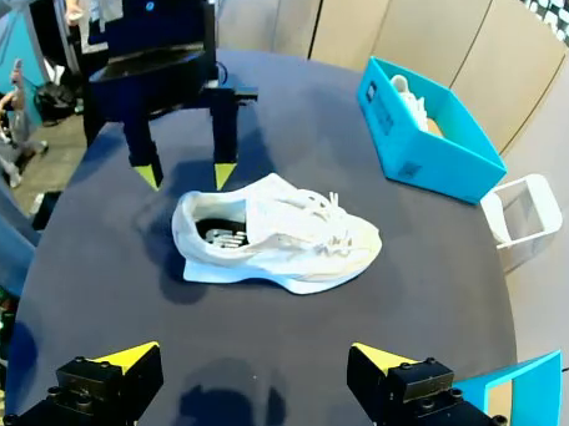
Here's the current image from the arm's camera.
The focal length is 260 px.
In a re-render with exponential distance fog, which would show weaker contrast, the shoebox at pixel 458,165 or the white shoe at pixel 276,232?
a: the white shoe
b: the shoebox
b
After a horizontal flip of the picture, would the white shoe at pixel 276,232 sit further to the right or left than the shoebox at pixel 458,165?
a: left
b: right
b
Moving the shoebox at pixel 458,165 and the white shoe at pixel 276,232 only sideways so that one eclipses the other as seen from the camera, which does the eclipsing, the shoebox at pixel 458,165 or the white shoe at pixel 276,232?
a: the shoebox
b: the white shoe
b
To slide the white shoe at pixel 276,232 toward the shoebox at pixel 458,165, which way should I push it, right or left, from the camera's view?
a: left
b: right
b
In image coordinates where y increases downward, which object has the smaller y value: the white shoe at pixel 276,232 or the shoebox at pixel 458,165?
a: the shoebox
b: the white shoe
a
